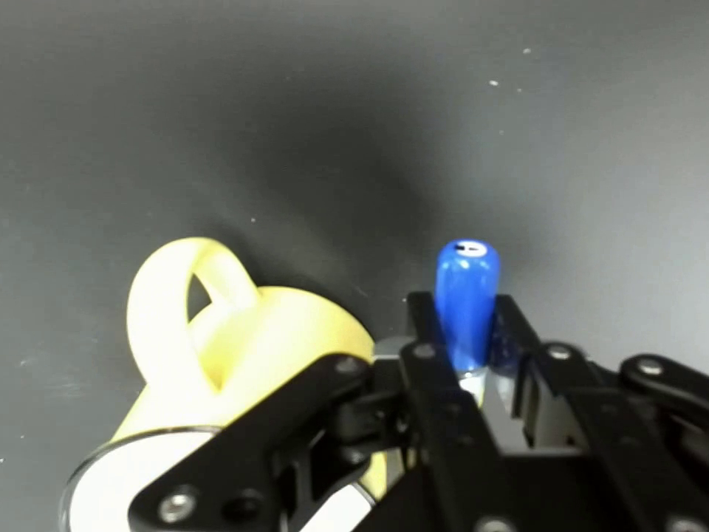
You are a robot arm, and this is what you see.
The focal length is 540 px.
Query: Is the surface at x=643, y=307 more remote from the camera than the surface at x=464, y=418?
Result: yep
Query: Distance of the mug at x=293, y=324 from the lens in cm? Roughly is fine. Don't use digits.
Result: eighteen centimetres
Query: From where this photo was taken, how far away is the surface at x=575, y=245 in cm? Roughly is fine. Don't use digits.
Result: twenty centimetres
